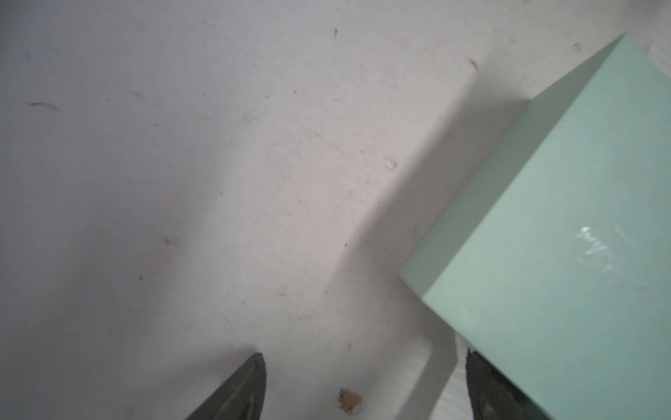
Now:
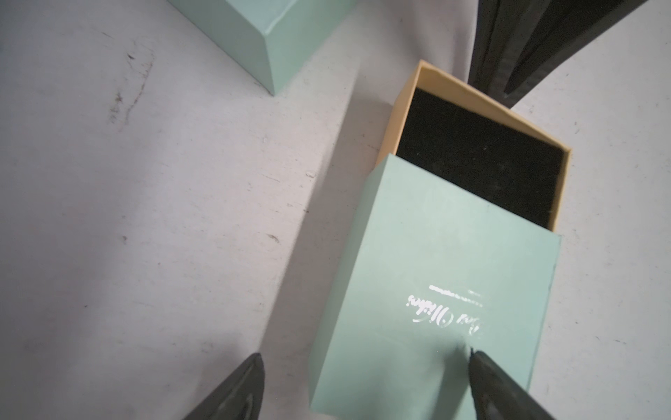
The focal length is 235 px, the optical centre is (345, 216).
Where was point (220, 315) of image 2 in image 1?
[411, 132]
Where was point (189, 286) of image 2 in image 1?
[387, 93]
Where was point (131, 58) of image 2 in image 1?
out of view
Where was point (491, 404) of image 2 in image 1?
on the gripper
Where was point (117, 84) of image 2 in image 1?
out of view
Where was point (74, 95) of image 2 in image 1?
out of view
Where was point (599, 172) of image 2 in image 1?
out of view
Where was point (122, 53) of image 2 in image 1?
out of view
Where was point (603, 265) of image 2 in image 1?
out of view
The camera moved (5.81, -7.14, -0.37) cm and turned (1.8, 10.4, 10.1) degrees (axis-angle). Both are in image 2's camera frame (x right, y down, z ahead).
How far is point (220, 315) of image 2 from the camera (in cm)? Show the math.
In image 1: (411, 132)
Lens distortion: small
With the camera's turn undone = (411, 132) rotated by (-1.8, -10.4, -10.1) degrees = (352, 136)
Shift in y = 136 - 315 = -179 px
Pixels from centre = 136 - 216 = -80 px
Depth = (focal length · move down - pixels from centre · move ahead) / shift = (235 · (-7.14) - (-80) · (-0.37)) / (-179) = (-1677.9 - 29.6) / (-179) = -1707.5 / (-179) = 9.5 cm
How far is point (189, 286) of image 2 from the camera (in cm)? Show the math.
In image 1: (387, 93)
Lens distortion: small, but non-square pixels can throw off triangulation
Depth by eye ≈ 9.9 cm
